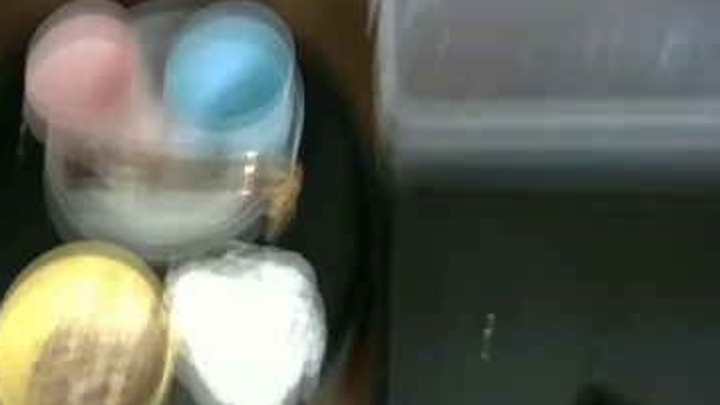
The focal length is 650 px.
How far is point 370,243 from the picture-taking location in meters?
0.427

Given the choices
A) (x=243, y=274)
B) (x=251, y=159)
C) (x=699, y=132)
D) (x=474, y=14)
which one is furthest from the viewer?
(x=474, y=14)

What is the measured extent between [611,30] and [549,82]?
5.7 cm

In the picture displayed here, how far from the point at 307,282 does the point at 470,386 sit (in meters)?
0.115

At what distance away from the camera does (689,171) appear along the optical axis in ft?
1.396

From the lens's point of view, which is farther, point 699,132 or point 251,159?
point 251,159

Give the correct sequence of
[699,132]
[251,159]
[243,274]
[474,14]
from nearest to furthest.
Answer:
[699,132], [243,274], [251,159], [474,14]

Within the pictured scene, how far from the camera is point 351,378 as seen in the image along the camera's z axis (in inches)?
16.19

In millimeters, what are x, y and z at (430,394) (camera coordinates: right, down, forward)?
(40, 116, 406)

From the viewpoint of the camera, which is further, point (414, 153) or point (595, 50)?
point (595, 50)

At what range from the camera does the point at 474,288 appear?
0.422 m

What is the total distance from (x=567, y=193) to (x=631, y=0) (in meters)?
0.147

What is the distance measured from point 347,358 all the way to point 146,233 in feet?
0.524

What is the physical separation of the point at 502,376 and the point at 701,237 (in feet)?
0.480

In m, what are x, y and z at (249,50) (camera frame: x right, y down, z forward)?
(-0.068, -0.093, 0.387)

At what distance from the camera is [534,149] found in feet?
1.291

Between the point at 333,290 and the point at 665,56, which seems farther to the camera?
the point at 665,56

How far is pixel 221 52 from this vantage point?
38.7 centimetres

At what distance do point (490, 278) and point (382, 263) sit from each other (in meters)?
0.066

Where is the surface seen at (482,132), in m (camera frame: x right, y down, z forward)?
(0.062, -0.037, 0.351)

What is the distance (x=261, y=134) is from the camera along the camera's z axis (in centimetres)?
39.1

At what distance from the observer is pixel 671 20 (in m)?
0.466

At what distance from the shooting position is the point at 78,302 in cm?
40.4
